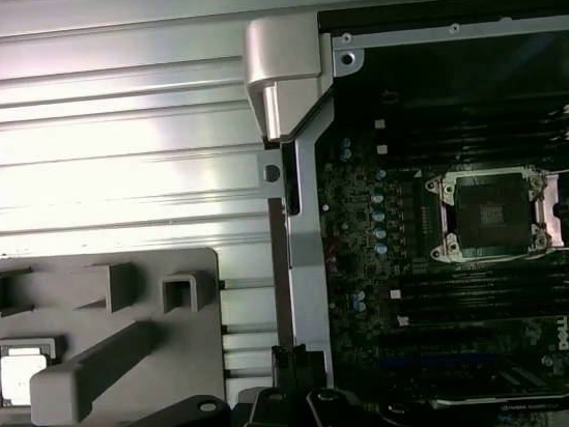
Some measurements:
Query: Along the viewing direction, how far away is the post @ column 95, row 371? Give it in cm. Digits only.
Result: 24.0
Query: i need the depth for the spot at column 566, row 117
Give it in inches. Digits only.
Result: 12.9
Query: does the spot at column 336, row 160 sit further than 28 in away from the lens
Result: No.
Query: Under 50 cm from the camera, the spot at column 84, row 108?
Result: Yes.
